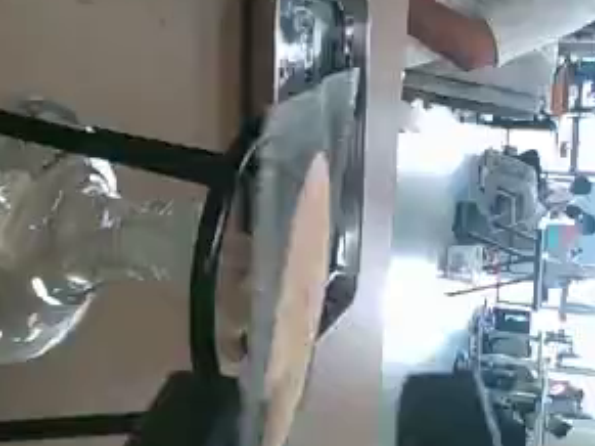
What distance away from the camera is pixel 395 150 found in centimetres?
87.9

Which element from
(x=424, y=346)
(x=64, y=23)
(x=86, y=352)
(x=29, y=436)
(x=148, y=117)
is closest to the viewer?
(x=29, y=436)

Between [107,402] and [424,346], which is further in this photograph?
[424,346]

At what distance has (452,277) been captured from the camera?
6037mm

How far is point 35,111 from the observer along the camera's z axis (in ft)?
1.01

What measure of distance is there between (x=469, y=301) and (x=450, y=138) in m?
1.44

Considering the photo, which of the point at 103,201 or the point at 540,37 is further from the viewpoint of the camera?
the point at 540,37

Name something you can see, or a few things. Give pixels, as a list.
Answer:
- tripod ring (207, 252)

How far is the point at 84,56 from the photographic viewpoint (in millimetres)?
332

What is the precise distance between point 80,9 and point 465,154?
5.86 meters

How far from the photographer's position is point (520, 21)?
138.1cm

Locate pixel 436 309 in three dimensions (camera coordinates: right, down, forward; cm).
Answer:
(99.4, 61.1, 561.6)

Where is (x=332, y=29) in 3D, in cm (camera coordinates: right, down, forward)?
(2.8, -15.5, 62.3)

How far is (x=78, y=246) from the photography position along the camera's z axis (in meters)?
0.23

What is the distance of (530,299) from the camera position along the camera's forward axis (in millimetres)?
5999

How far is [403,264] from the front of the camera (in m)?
4.69

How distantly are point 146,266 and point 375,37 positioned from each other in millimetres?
569

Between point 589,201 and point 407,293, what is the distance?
1.85 meters
